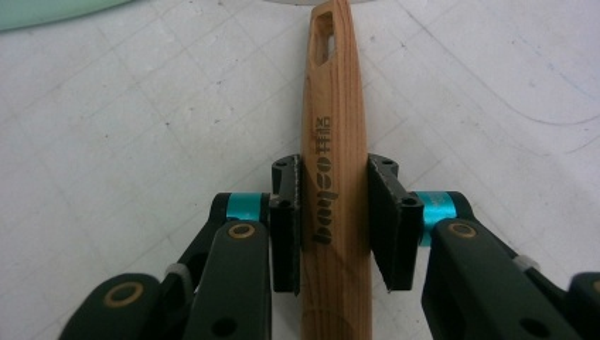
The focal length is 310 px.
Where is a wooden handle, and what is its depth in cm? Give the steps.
Location: (336, 251)
Edge pixels: (303, 170), (365, 170)
Size in pixels = 365 - 303 = 62 px
Real size ≈ 1.7 cm
Depth = focal length · real size / size in pixels = 310 · 1.7 / 62 = 8.5 cm
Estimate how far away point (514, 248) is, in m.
0.106
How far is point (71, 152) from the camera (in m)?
0.119
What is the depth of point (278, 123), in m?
0.117
